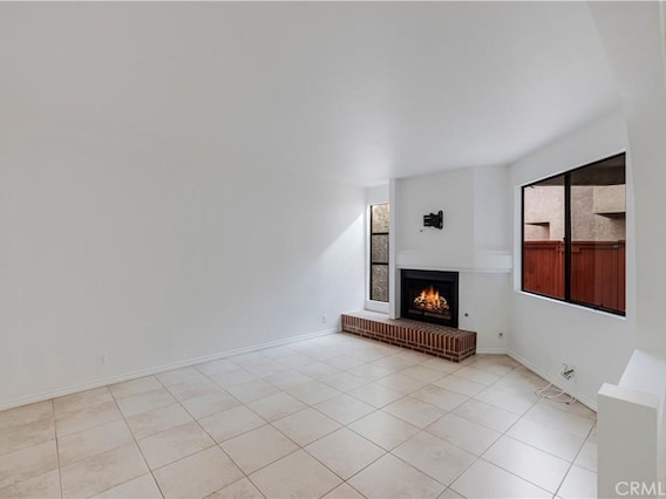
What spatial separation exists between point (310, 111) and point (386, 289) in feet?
13.3

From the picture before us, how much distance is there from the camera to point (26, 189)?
10.5ft

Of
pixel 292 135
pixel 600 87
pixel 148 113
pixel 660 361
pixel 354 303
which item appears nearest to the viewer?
pixel 660 361

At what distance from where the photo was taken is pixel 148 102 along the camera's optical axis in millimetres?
2797

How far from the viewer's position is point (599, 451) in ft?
4.59

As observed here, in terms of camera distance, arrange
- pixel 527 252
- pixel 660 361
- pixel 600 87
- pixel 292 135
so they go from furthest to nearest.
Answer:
pixel 527 252
pixel 292 135
pixel 600 87
pixel 660 361

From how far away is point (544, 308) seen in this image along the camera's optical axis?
13.1ft

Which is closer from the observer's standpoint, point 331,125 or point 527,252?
point 331,125

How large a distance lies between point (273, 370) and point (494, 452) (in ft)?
8.23

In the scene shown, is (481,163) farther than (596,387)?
Yes

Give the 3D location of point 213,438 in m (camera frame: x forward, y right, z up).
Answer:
(2.68, -0.94, -1.49)

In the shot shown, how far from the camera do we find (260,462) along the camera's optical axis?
2.39 meters

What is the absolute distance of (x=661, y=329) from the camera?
212 centimetres

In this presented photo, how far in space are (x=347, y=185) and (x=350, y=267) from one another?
1480mm

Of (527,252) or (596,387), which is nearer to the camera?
(596,387)

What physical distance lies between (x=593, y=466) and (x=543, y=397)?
112 centimetres

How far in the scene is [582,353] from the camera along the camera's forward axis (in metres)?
3.36

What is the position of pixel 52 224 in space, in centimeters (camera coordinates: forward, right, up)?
(335, -279, 25)

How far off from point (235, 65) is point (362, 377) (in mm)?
3347

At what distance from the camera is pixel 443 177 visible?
527 centimetres

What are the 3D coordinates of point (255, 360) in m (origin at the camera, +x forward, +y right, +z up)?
(4.53, -1.04, -1.47)

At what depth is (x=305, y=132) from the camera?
3509mm

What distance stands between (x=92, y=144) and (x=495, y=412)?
480 centimetres
